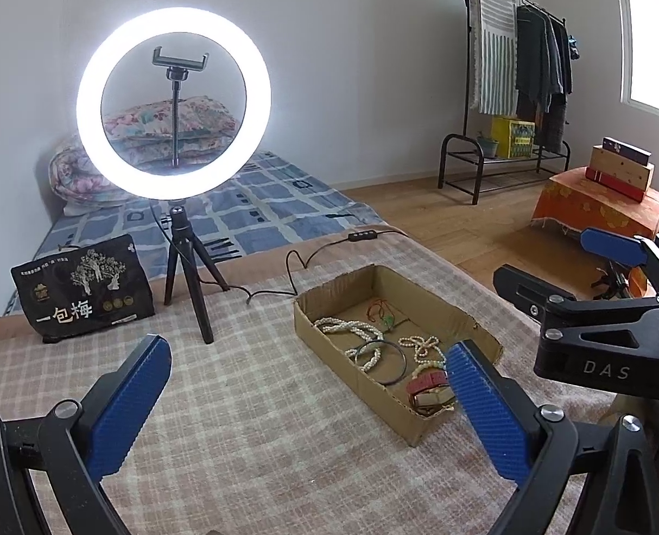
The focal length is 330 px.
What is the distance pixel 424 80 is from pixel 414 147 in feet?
1.550

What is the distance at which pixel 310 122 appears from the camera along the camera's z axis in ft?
5.645

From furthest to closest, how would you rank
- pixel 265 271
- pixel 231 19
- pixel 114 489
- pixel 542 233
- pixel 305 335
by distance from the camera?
1. pixel 542 233
2. pixel 231 19
3. pixel 265 271
4. pixel 305 335
5. pixel 114 489

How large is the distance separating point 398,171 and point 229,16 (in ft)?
4.707

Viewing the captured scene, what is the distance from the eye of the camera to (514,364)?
428 millimetres

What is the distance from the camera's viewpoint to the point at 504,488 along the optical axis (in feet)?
0.888

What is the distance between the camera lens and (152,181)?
0.386m

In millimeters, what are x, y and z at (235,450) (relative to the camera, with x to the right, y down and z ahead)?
(-101, 206, 324)

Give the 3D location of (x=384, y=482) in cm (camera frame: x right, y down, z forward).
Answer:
(6.1, 22.6, 29.7)

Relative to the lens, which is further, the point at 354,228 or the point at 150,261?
the point at 354,228

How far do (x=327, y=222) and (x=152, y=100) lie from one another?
1.112 metres

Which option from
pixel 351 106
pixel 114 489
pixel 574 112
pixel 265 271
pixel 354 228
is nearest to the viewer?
pixel 114 489

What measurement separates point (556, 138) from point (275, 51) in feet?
6.880

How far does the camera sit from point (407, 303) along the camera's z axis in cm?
51.6

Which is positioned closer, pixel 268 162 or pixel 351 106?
pixel 268 162

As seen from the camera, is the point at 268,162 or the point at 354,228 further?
the point at 268,162

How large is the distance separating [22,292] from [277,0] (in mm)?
1686

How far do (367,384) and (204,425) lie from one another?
19.8 cm

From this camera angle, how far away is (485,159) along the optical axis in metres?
1.876

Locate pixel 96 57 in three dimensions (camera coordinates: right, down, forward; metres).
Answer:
(-0.264, -0.238, 0.256)

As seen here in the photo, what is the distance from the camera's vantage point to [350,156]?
1939 mm

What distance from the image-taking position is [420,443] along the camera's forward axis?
13.26 inches

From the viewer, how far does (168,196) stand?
40.7cm
